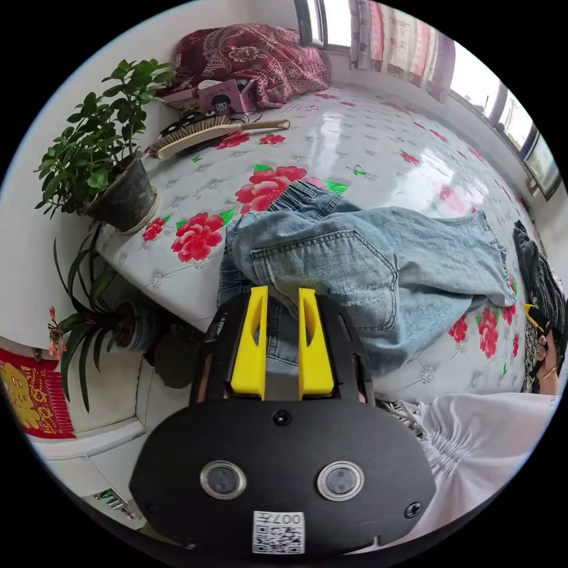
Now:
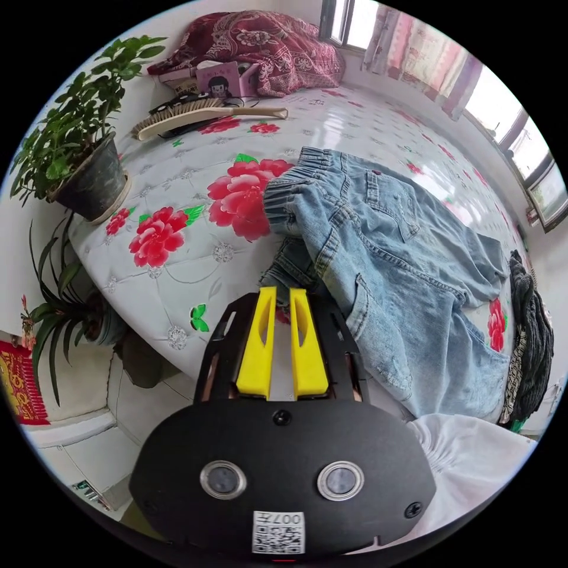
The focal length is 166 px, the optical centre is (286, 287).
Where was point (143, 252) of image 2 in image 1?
[186, 250]
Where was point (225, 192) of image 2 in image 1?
[251, 197]
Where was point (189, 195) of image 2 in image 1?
[220, 201]
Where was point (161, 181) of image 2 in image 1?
[191, 193]
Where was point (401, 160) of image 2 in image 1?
[395, 152]
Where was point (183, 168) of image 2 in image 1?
[209, 180]
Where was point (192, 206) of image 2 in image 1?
[225, 210]
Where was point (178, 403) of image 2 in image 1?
hidden
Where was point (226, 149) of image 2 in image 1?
[244, 161]
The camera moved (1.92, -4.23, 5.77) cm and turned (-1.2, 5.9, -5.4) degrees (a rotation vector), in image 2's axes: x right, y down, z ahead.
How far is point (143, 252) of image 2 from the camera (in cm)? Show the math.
Same point in image 1: (186, 250)
Lens distortion: too large to triangulate
Estimated depth: about 21.8 cm
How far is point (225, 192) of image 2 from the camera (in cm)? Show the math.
Same point in image 1: (251, 197)
Lens distortion: too large to triangulate
Estimated depth: about 25.6 cm
